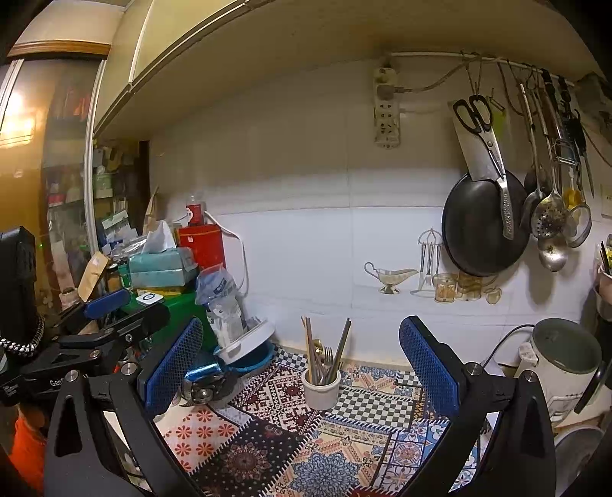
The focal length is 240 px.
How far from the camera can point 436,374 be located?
7.3cm

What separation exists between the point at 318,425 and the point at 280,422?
8.8cm

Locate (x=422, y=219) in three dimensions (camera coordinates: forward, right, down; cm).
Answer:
(47.9, 27.8, -7.5)

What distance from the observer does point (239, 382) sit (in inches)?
22.99

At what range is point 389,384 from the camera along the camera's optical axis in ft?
1.77

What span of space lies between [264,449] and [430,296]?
52.2 centimetres

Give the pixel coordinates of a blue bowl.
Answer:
(249, 352)

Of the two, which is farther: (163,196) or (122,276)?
(163,196)

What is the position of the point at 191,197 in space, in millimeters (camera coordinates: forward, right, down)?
(698, -353, -178)

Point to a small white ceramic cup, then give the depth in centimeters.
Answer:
(320, 389), 45.7 centimeters

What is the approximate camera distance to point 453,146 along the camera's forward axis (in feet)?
1.33

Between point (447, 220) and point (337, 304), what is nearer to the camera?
point (447, 220)

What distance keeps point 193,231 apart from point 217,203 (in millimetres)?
120

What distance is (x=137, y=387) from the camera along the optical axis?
0.198 feet

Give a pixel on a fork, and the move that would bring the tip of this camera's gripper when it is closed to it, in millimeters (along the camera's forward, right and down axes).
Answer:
(328,358), offset (407, 69, 222)

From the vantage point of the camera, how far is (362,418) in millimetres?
441

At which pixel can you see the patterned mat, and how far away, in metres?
(306, 451), 0.362 metres

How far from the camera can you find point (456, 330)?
1.598ft

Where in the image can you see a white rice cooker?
(562,363)

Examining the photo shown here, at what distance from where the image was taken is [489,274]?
39.2cm

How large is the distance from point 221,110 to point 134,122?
34.0 cm

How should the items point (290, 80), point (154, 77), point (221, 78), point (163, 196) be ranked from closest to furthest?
point (154, 77) → point (221, 78) → point (290, 80) → point (163, 196)
